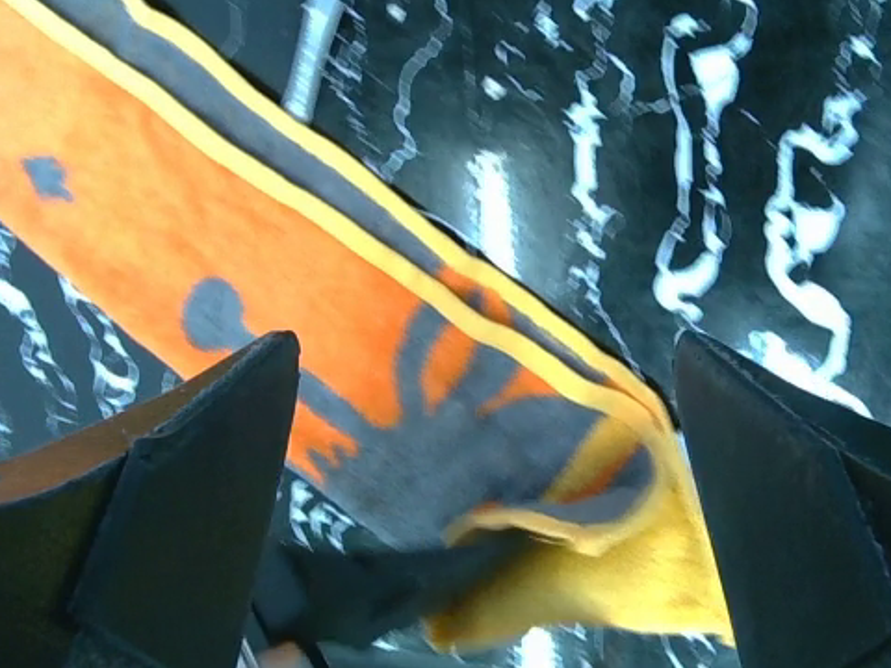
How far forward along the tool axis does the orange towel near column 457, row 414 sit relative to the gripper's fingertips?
64 mm ahead.

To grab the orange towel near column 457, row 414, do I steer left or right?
Left, no doubt.

